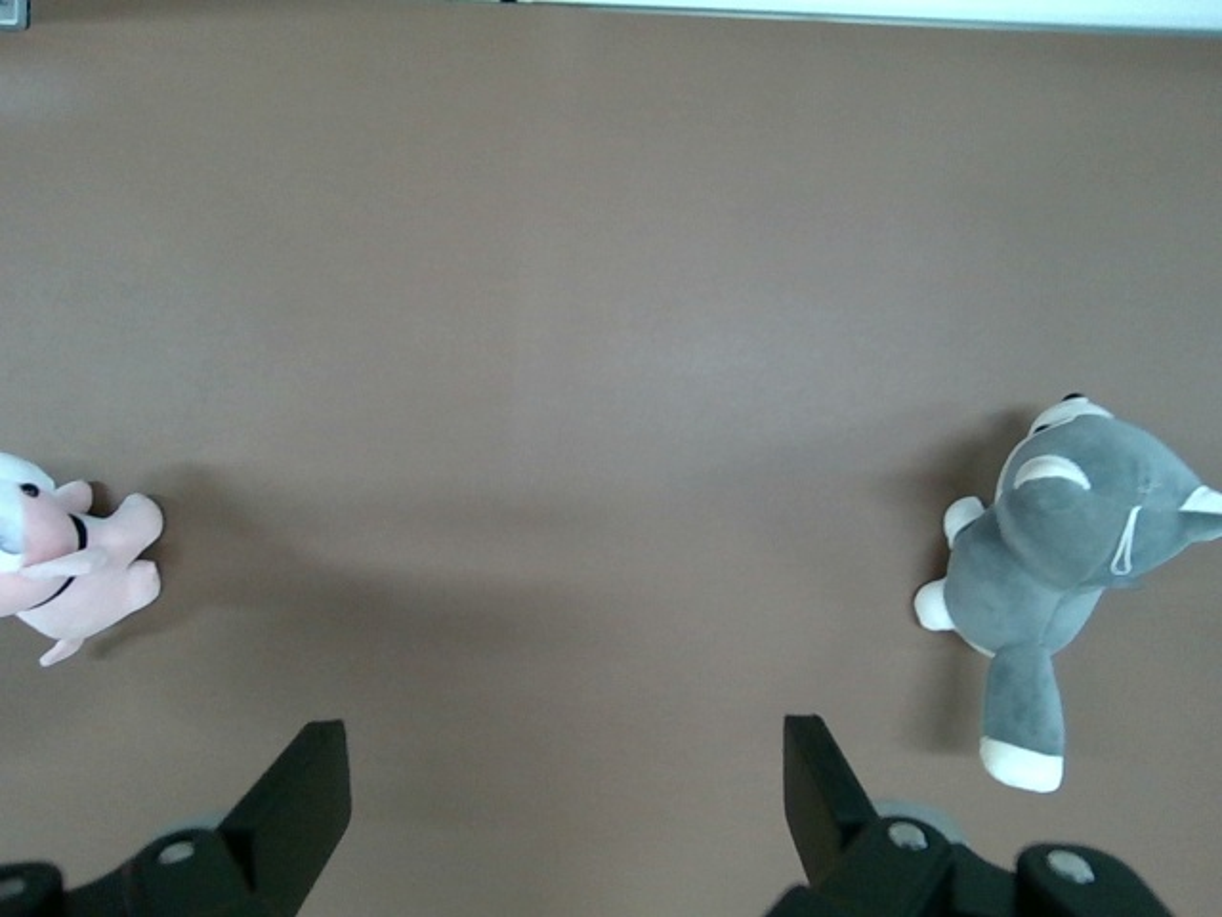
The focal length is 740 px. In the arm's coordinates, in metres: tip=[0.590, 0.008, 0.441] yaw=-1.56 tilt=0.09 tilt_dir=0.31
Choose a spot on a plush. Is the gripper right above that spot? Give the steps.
Plush: at (1096, 505)
Spot straight below the gripper: (612, 517)
Gap right in the image ≈ 0.305 m
Gap up in the image ≈ 0.021 m
Image right, in the arm's axes = (cos(yaw), sin(yaw)) = (cos(-1.56), sin(-1.56)) = (0.011, -1.000)
Image up, in the arm's axes = (-sin(yaw), cos(yaw)) = (1.000, 0.011)
Move = gap right · image right + gap up · image up = 0.305 · (0.011, -1.000) + 0.021 · (1.000, 0.011) = (0.024, -0.305) m
Target = tip + move = (0.590, 0.008) + (0.024, -0.305) = (0.614, -0.297) m
Distance to move = √(0.024² + (-0.305)²) = 0.306 m
Lined up (within 0.02 m)? 0.306 ≥ 0.02, so no
